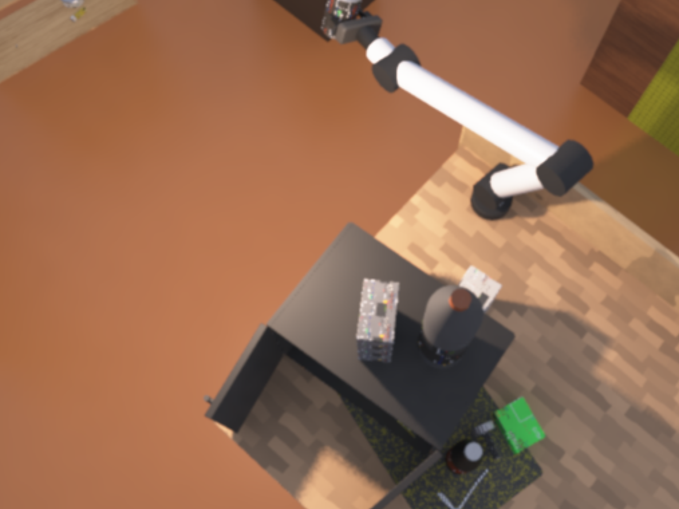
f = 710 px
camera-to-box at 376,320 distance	1.15m
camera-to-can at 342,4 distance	1.59m
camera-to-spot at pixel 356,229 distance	1.38m
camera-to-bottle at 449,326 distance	1.05m
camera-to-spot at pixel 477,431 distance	1.46m
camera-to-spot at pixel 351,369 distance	1.29m
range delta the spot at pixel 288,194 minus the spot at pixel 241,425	1.13m
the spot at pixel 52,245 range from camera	2.62m
